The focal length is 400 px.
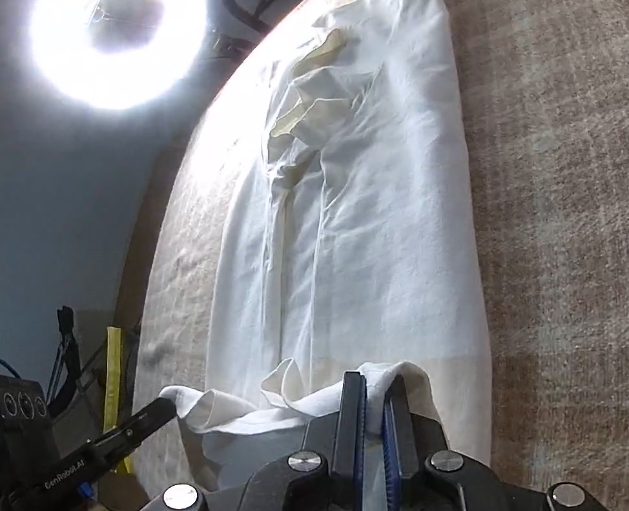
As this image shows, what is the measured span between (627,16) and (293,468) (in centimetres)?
20.6

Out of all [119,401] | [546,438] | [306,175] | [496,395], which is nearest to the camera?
[546,438]

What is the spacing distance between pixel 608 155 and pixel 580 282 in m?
0.05

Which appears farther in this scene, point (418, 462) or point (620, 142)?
point (620, 142)

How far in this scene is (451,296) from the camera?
0.442 ft

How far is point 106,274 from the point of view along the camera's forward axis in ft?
7.42

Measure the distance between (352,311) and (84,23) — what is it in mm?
578

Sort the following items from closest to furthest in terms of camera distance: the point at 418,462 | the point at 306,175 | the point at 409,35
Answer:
the point at 418,462
the point at 409,35
the point at 306,175

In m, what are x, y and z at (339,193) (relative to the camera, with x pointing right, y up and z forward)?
(0.013, 0.033, 0.207)

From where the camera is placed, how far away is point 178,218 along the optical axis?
1.687ft

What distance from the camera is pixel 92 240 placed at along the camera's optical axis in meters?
2.20

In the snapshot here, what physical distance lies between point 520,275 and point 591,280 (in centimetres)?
2.7

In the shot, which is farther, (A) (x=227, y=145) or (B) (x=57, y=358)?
(B) (x=57, y=358)

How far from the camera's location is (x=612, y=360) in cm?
9.1

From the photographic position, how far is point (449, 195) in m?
0.15

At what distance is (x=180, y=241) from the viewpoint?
1.525 feet

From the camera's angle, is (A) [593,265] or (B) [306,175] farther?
(B) [306,175]

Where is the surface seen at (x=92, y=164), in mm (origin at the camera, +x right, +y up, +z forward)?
(-1408, 577, 2173)

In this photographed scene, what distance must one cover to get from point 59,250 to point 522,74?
2.52 metres

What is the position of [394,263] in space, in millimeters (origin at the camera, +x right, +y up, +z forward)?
(33, -3, 160)

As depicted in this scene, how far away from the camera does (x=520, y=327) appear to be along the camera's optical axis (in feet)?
0.40

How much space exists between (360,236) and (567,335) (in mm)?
103

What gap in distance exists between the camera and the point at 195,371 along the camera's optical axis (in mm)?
316
